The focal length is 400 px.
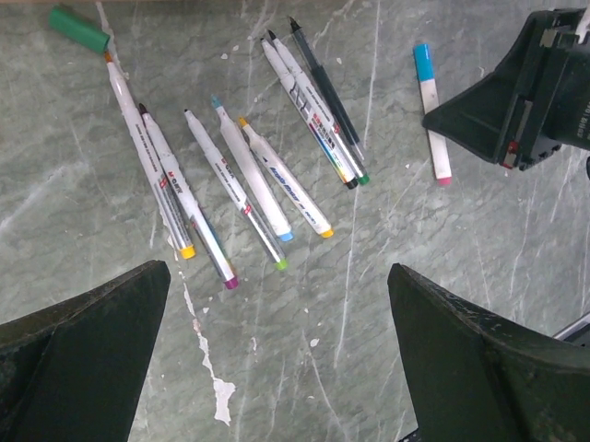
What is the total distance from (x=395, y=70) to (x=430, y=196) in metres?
0.117

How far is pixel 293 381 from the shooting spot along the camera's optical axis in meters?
0.317

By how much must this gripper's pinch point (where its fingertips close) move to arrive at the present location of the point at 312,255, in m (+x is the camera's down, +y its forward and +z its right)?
(0.009, 0.167, 0.020)

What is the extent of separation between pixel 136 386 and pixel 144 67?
202 mm

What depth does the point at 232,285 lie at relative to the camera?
11.00 inches

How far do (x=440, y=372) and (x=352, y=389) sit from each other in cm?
27.1

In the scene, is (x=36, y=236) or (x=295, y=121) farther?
(x=295, y=121)

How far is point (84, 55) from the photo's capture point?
9.26 inches

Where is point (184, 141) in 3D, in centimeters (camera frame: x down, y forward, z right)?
(-5.3, 26.5, -7.3)

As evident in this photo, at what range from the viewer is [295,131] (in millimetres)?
301

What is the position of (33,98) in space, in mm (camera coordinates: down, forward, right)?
(-70, 226, -150)

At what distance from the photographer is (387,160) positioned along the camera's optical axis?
34.2 cm

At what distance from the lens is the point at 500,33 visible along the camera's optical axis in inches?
15.44

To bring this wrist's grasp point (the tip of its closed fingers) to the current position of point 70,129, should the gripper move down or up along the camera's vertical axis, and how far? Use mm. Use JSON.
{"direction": "up", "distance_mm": 73}

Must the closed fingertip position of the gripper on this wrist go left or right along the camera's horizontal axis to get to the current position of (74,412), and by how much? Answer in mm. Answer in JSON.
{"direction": "left", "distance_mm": 42}

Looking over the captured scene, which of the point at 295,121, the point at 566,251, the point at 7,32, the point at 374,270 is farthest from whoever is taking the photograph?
the point at 566,251

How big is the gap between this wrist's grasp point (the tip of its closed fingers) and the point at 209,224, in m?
0.137

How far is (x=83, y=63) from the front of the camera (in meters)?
0.235

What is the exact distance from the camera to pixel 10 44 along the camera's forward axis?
0.219m

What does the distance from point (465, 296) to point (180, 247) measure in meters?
0.288

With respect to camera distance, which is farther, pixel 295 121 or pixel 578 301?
pixel 578 301

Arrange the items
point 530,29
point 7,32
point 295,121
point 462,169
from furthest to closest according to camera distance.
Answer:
point 462,169 > point 295,121 > point 530,29 > point 7,32

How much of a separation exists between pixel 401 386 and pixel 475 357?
0.324 m

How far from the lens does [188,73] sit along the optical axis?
263 mm

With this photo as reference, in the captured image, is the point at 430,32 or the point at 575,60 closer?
the point at 575,60

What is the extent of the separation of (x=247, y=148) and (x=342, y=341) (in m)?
0.179

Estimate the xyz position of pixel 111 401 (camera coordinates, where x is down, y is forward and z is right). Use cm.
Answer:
(4.7, 10.3, -4.8)
